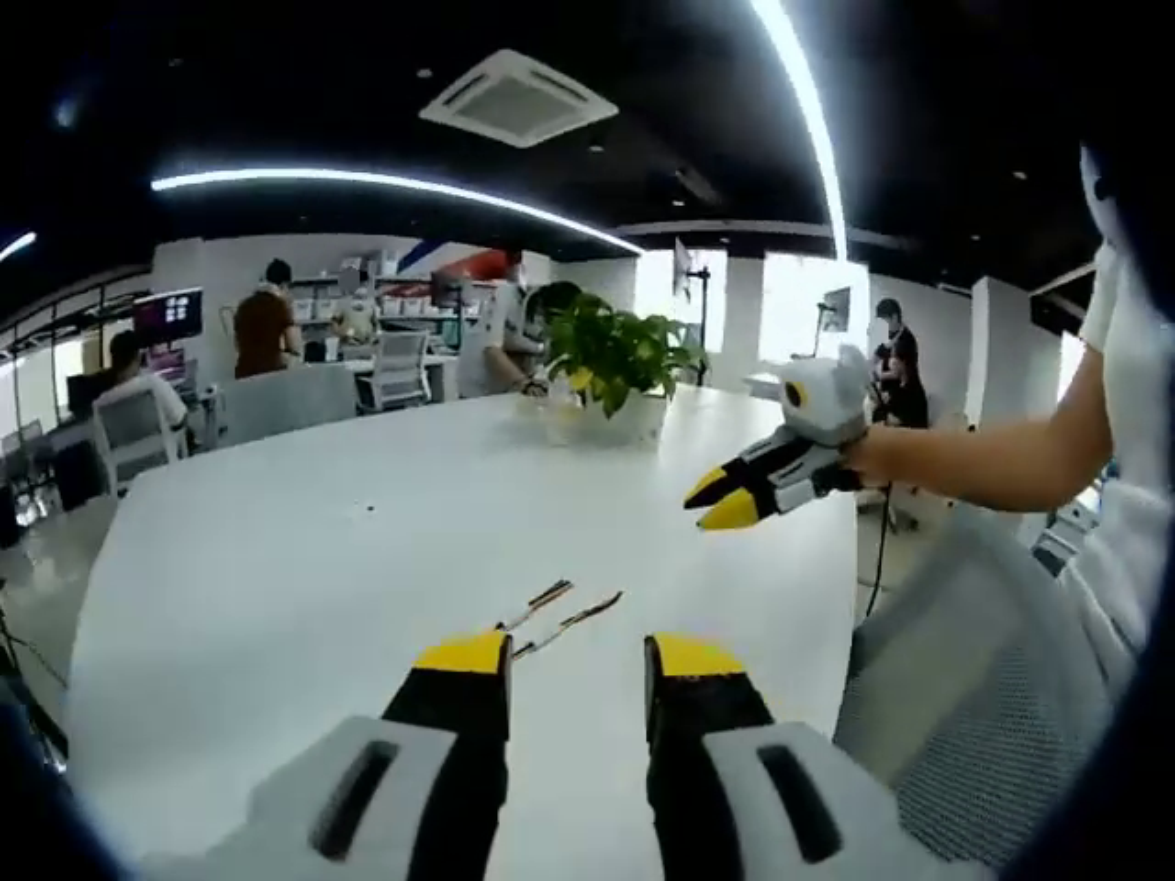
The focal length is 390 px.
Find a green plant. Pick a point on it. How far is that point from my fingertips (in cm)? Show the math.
Where the fingertips would meet: at (576, 604), depth ≈ 12.4 cm
Green plant: at (614, 353), depth ≈ 81.5 cm
Forward = object depth - fingertip depth = 81.5 - 12.4 = 69.1 cm
Right of the fingertips ≈ 6.8 cm
Down from the fingertips ≈ -27.0 cm
Distance = sqrt(forward^2 + right^2 + down^2) = sqrt(69.1^2 + 6.8^2 + (-27.0)^2) = 74.5 cm
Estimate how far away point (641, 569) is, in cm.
42.0
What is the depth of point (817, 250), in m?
3.914
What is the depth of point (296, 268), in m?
3.805
